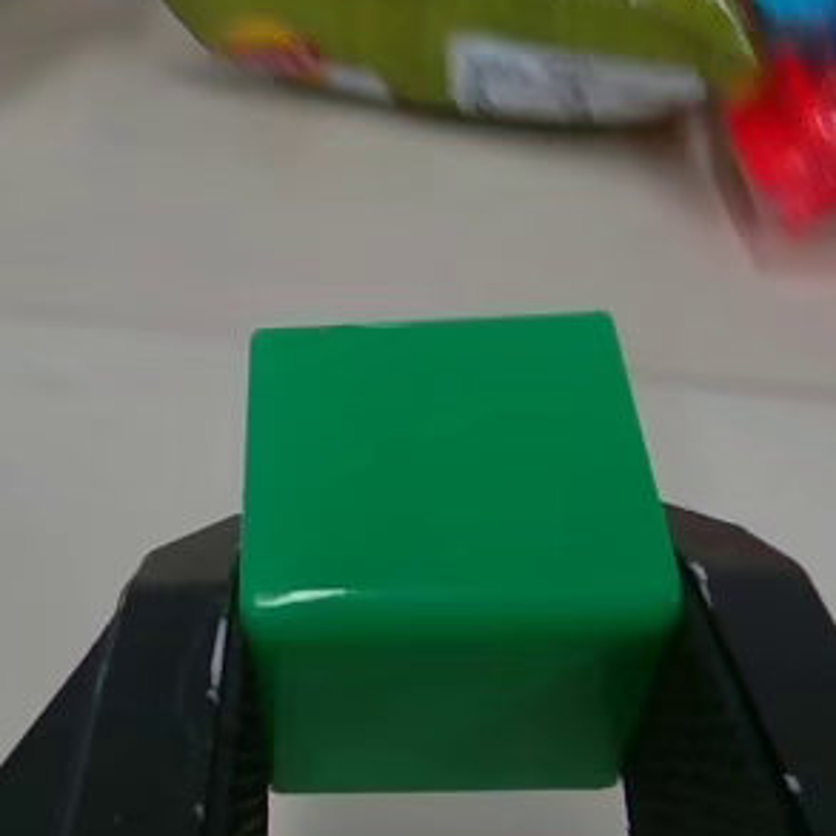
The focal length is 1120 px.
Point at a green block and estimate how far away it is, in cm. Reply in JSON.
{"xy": [457, 546], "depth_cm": 7.5}
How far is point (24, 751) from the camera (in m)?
0.065
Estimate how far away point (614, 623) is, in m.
0.072
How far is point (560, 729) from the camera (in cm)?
8.2
